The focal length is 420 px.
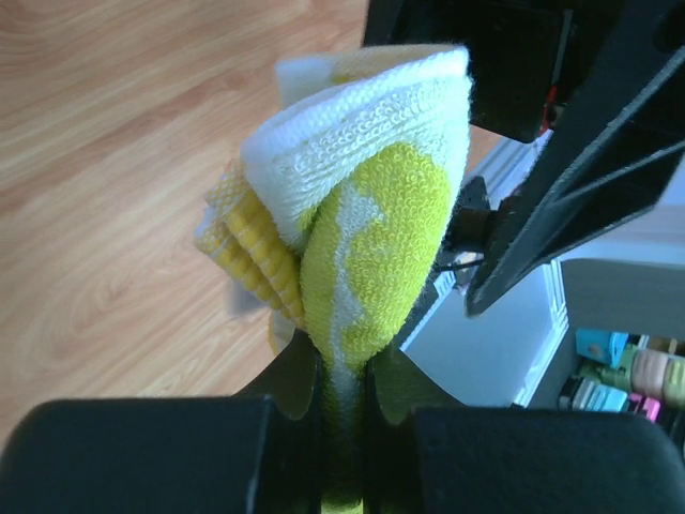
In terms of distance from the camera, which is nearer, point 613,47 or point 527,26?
point 613,47

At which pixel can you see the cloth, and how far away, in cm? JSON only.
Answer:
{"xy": [364, 214], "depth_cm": 7.9}

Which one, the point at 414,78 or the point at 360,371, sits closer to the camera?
the point at 414,78

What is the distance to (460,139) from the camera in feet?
0.262

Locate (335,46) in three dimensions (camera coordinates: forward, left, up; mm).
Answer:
(427, 15, 220)

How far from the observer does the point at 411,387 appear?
80mm

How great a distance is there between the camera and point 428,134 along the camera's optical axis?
7.5cm

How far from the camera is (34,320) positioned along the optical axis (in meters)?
0.281

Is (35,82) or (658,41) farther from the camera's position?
(35,82)

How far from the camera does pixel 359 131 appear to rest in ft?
0.240

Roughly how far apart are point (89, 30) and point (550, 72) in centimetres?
29.6

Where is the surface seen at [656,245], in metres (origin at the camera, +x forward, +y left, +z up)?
(0.403, -0.300, 0.014)

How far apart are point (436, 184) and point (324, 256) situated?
0.026 m

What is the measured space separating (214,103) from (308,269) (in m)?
0.309

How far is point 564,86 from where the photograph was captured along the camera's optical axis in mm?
146

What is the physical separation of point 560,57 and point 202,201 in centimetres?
29.0

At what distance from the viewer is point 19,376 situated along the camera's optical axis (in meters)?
0.279

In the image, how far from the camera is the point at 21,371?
0.280 metres
